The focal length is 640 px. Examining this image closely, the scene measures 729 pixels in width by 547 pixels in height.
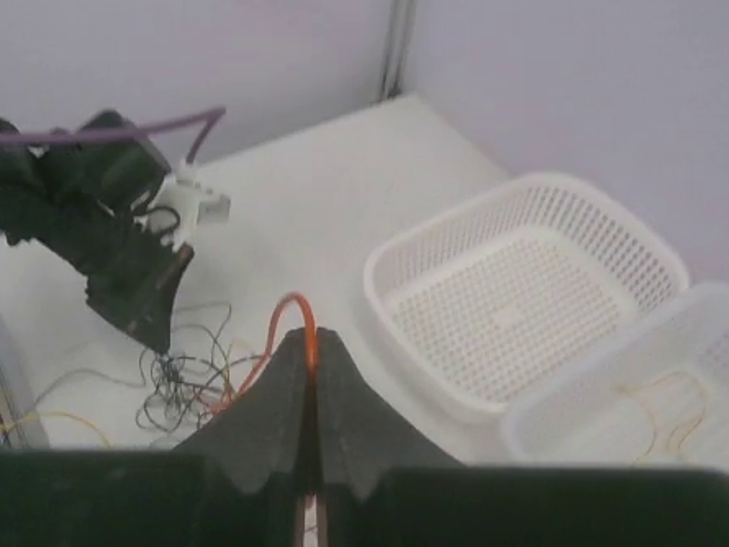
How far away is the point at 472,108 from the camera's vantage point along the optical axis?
0.98 meters

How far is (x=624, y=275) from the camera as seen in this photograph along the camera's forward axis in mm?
829

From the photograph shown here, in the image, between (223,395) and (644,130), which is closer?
(223,395)

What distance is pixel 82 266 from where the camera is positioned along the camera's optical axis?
0.51 metres

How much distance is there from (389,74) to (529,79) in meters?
0.30

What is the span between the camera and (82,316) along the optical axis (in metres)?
0.72

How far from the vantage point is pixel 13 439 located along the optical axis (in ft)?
2.03

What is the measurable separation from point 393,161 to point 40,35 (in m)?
0.50

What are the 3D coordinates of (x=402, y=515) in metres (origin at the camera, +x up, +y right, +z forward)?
(-0.013, 0.002, 0.035)

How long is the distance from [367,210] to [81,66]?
0.41 meters

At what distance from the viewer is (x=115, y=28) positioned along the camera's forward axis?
760mm

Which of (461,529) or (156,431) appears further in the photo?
(156,431)

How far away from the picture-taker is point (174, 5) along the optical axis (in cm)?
78.5

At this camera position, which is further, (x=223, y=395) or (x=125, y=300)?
(x=223, y=395)

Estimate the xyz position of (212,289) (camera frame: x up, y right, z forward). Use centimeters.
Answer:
(-1.7, -18.4, 76.4)

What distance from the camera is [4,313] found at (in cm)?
71.0

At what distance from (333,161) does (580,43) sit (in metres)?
0.36
